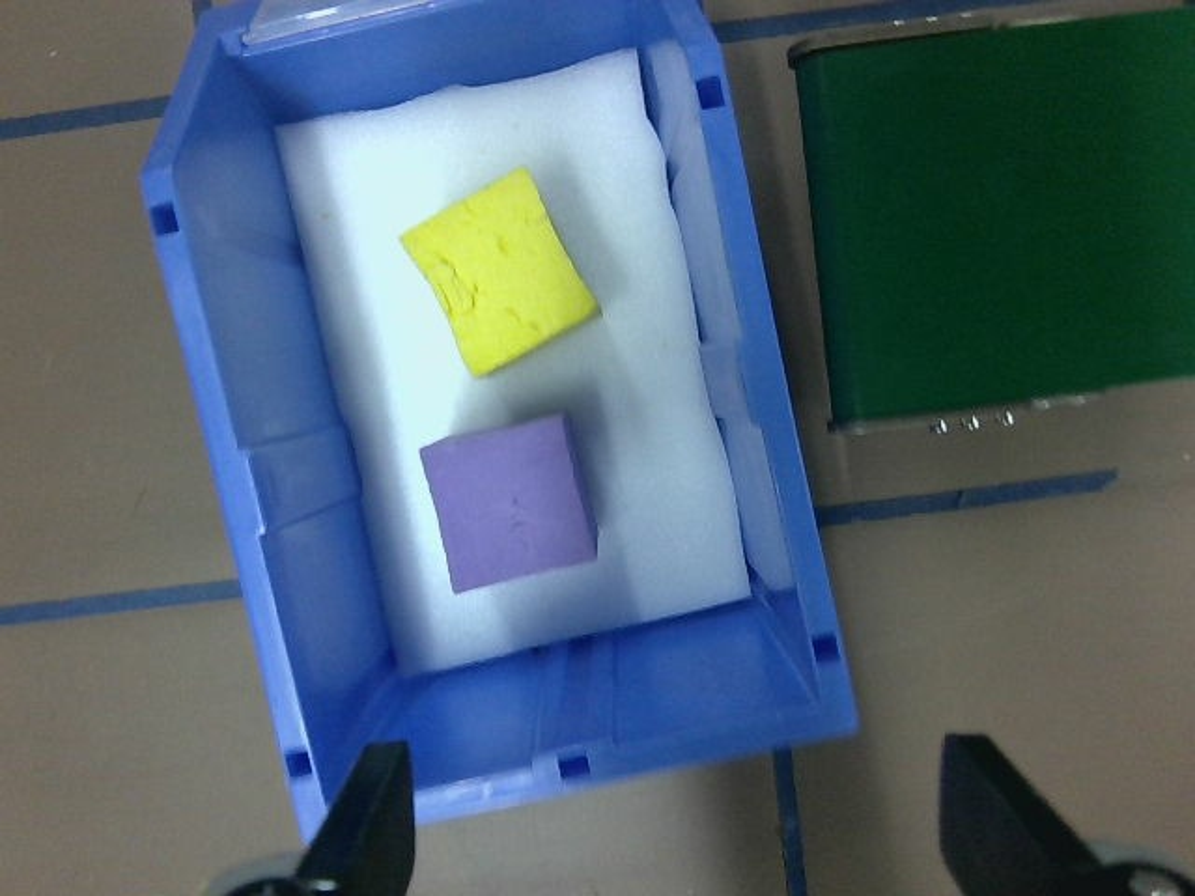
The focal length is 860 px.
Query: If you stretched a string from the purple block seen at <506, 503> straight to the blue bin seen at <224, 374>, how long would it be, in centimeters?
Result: 11.2 centimeters
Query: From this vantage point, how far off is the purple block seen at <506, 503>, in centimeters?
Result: 34.0 centimeters
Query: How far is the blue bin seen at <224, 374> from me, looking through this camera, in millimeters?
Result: 297 millimeters
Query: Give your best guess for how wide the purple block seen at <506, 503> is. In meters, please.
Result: 0.058 meters
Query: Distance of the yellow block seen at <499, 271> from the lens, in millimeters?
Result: 337 millimeters
